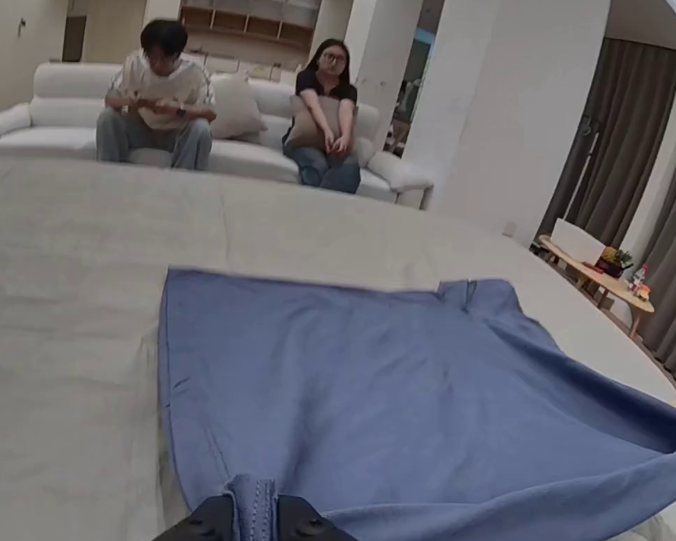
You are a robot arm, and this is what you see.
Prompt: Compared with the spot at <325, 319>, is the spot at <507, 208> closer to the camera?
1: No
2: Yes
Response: 1: No

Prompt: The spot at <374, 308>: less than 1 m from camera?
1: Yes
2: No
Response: 1: Yes

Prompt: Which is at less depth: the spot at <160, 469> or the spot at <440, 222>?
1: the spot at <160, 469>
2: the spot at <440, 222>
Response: 1: the spot at <160, 469>

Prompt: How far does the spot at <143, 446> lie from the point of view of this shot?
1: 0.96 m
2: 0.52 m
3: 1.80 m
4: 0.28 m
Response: 4: 0.28 m

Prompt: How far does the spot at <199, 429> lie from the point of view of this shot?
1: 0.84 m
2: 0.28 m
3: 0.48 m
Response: 2: 0.28 m

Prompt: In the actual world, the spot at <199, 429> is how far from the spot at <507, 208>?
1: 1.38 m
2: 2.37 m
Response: 2: 2.37 m

